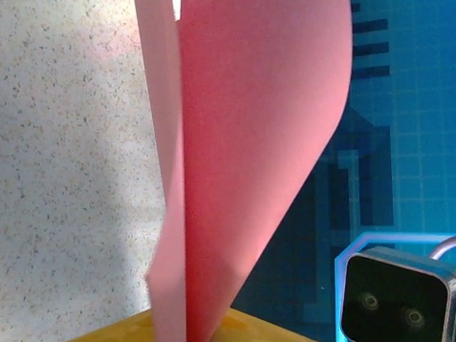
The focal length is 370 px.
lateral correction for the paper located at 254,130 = right
